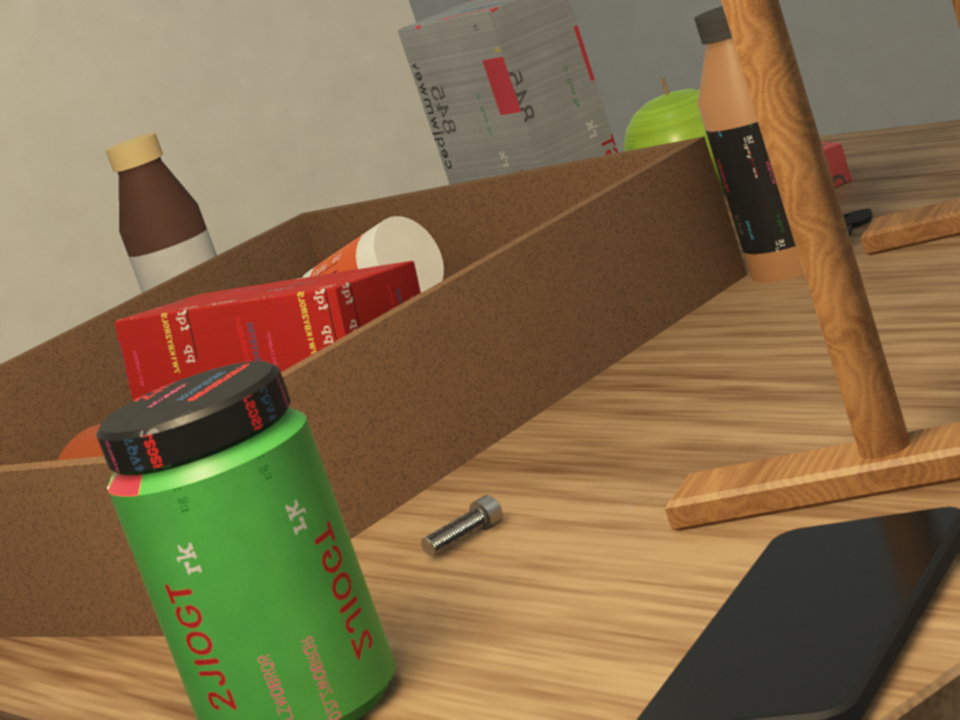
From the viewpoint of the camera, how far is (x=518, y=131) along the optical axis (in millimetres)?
1327

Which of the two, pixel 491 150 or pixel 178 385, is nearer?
pixel 178 385

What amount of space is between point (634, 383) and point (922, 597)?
367mm

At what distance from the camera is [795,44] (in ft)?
13.009

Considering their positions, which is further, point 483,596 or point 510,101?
point 510,101

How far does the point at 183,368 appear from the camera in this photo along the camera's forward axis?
1.040 meters

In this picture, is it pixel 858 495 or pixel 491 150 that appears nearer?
pixel 858 495

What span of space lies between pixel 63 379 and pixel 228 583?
19.97 inches

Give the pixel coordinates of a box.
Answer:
(507, 87)

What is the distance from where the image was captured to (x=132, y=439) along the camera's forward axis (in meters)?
0.715

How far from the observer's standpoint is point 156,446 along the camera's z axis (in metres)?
0.713

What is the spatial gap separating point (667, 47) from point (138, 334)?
9.928ft

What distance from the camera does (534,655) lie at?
74.8 cm

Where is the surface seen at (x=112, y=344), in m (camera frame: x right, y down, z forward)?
(-0.198, -0.008, 1.229)

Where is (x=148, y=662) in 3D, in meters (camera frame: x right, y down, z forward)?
(-0.127, 0.116, 0.875)

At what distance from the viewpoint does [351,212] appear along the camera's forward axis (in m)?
1.312

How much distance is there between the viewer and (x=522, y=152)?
1.332 metres

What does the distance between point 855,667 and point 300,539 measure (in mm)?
188
